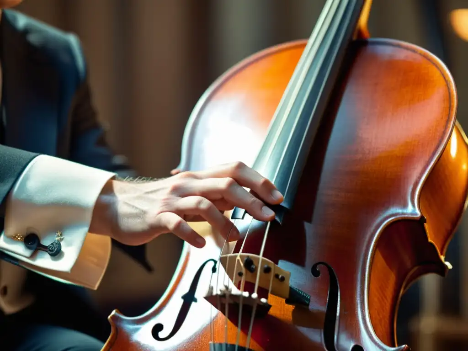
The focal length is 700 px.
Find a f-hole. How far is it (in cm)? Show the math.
Pixel: (184, 305)
Opposite edges: (159, 340), (213, 259)
Size in pixels = √((213 − 159)² + (340 − 259)²) = 97 px
Actual size ≈ 11.0 cm
Distance from the camera = focal length × actual size / size in pixels = 700 × 11.0 / 97 = 79.4 cm
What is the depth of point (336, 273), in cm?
77.6
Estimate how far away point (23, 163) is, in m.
0.838
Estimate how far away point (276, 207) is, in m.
0.816
